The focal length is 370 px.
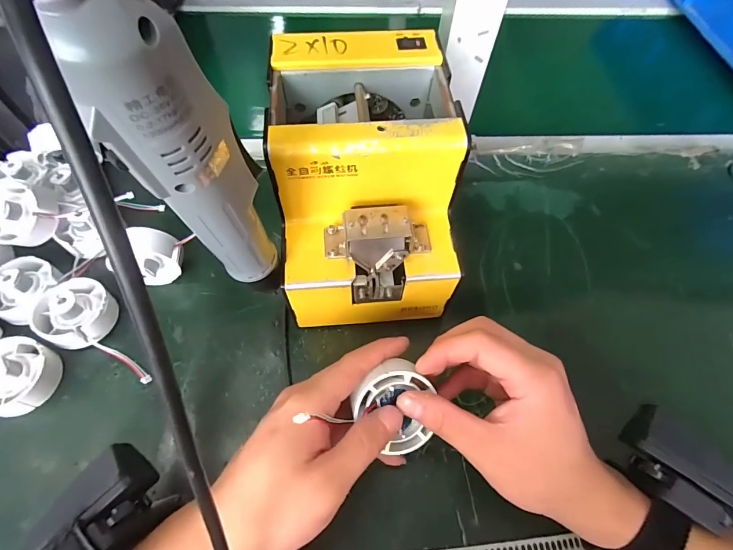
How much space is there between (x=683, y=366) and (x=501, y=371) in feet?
0.707

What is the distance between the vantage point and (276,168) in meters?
0.231

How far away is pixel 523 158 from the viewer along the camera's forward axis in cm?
40.8

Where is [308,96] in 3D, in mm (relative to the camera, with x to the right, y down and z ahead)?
(-43, -134, 280)

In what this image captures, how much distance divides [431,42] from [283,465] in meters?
0.294

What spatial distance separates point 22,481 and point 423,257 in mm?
319

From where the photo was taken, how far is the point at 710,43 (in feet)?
1.767

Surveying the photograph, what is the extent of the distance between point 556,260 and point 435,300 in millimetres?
143

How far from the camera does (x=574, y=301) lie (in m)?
0.332

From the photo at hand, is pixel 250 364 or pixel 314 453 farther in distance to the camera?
pixel 250 364

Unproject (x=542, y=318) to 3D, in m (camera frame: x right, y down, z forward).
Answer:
(0.153, 0.038, 0.324)

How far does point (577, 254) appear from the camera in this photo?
14.15 inches

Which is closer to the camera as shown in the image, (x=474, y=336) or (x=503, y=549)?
(x=474, y=336)

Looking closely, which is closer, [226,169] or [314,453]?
[226,169]

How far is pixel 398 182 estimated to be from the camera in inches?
9.96

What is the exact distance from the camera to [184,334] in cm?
30.7

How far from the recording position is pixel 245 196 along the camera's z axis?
7.20 inches

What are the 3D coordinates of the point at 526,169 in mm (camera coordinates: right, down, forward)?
(175, -115, 408)

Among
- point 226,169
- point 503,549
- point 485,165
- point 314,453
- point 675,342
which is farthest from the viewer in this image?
point 485,165

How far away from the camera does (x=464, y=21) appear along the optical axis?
29.7cm

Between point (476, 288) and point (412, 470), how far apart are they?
0.161 meters

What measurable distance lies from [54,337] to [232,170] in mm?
251

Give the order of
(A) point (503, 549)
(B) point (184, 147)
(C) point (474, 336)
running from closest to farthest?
(B) point (184, 147)
(C) point (474, 336)
(A) point (503, 549)
